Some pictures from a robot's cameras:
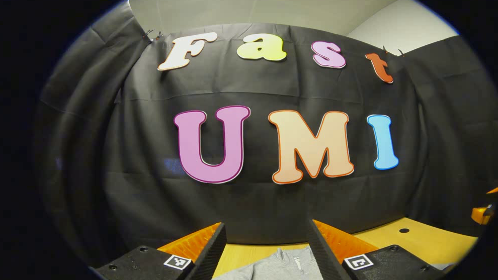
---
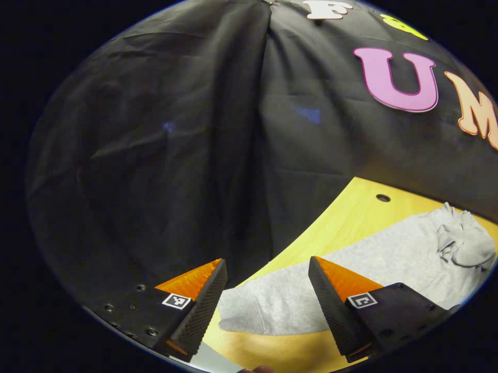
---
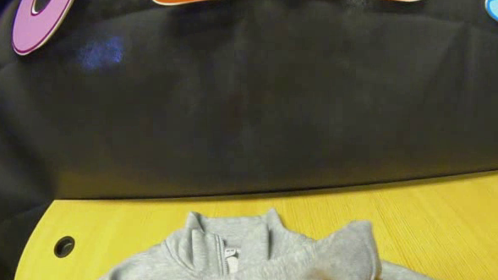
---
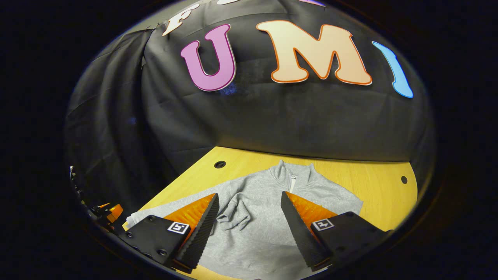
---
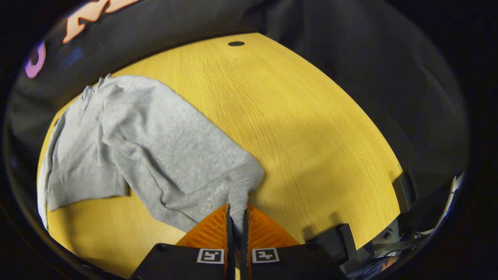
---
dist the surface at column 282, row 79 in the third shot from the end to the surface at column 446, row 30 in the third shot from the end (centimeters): 23.7
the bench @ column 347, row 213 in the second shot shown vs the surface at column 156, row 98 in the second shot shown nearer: surface at column 156, row 98 in the second shot shown
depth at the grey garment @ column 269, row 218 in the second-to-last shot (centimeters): 27.5
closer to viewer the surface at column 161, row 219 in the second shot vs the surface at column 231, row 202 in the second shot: surface at column 161, row 219 in the second shot
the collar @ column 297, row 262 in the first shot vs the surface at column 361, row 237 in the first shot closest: collar @ column 297, row 262 in the first shot
